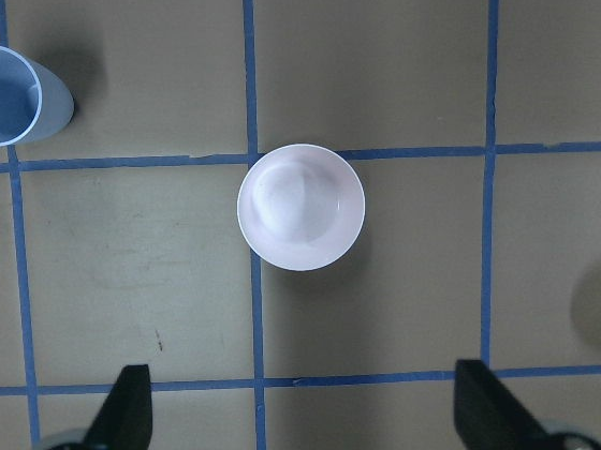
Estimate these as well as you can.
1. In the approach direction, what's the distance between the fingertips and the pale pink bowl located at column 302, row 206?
34.7 cm.
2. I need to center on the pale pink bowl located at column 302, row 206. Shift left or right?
Right.
